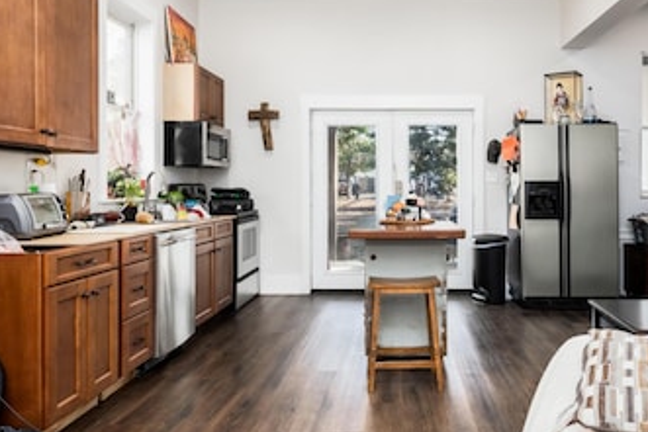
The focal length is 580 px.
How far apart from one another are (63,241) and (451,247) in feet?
7.11

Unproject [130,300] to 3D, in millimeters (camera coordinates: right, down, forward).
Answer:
(-1112, 490, 3582)

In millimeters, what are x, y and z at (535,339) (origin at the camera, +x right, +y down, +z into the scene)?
(1659, 962, 4337)

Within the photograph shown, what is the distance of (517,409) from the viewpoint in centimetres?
297

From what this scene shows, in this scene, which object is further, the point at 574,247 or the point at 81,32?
the point at 574,247

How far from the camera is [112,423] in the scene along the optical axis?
3113 mm

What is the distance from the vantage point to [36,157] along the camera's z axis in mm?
3629

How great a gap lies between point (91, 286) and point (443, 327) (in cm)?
211

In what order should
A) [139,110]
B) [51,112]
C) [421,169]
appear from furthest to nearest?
[421,169]
[139,110]
[51,112]

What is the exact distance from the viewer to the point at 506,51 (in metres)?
6.06

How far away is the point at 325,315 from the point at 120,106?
8.18 feet

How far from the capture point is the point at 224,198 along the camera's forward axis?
19.1ft

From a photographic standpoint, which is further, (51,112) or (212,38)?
(212,38)

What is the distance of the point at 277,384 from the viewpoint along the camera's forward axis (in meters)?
3.57

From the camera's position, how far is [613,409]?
55.7 inches

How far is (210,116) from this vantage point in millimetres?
5893

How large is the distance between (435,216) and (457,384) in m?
3.16

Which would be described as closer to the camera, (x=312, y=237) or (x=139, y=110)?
(x=139, y=110)

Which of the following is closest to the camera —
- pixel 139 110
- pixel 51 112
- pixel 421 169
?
pixel 51 112

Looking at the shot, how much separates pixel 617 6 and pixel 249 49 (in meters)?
3.76

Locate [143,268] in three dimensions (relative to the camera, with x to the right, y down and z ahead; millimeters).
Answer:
(-1086, 323, 3754)

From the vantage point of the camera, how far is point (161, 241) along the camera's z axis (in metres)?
3.98

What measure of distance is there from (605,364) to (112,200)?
3865 millimetres
